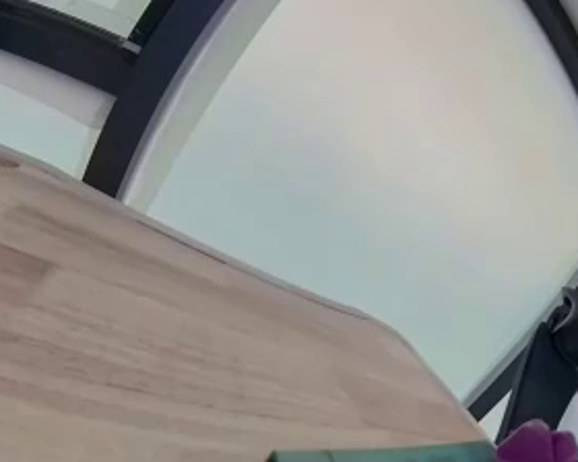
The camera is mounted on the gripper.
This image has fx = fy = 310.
Operator: Depth-wise, which is further back, the surface at x=512, y=368 or the surface at x=54, y=192?
Robot: The surface at x=512, y=368
Operator: What is the depth value of the surface at x=95, y=178 (cm)?
Robot: 61.1 centimetres
Operator: I need to know: is the surface at x=190, y=69 nearer the camera than the surface at x=226, y=378 is? Answer yes or no.
Robot: No
Operator: Distance of the surface at x=393, y=384 from the lens (cm)?
Robot: 31.0 centimetres
Operator: Can you estimate how far the surface at x=190, y=69 is from the surface at x=512, y=368 (cm)?
Robot: 158.0 centimetres
Operator: camera to the surface at x=401, y=81 distance pls
(in cm)
Robot: 77.2 centimetres
Operator: What's the straight distance from the surface at x=54, y=192 over to the surface at x=401, y=81 (cm)?
Robot: 76.6 centimetres
